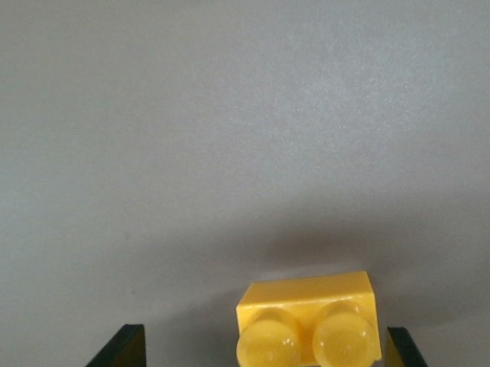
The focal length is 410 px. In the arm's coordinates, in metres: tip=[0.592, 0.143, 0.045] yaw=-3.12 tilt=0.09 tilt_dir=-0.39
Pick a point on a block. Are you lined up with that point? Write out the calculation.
Block: pixel (307, 331)
Spot straight below the gripper: (267, 334)
Gap right in the picture: about 0.015 m
Gap up in the picture: about -0.003 m
Picture right, in the arm's axes = (cos(yaw), sin(yaw)) = (cos(-3.12), sin(-3.12)) = (-1.000, -0.022)
Picture up, in the arm's axes = (-sin(yaw), cos(yaw)) = (0.022, -1.000)
Move = gap right * picture right + gap up * picture up = 0.015 * (-1.000, -0.022) + (-0.003) * (0.022, -1.000) = (-0.015, 0.003) m
Target = tip + move = (0.592, 0.143) + (-0.015, 0.003) = (0.577, 0.146) m
Length of the move = sqrt((-0.015)^2 + 0.003^2) = 0.015 m
Lined up (within 0.02 m)? 0.015 < 0.02, so yes
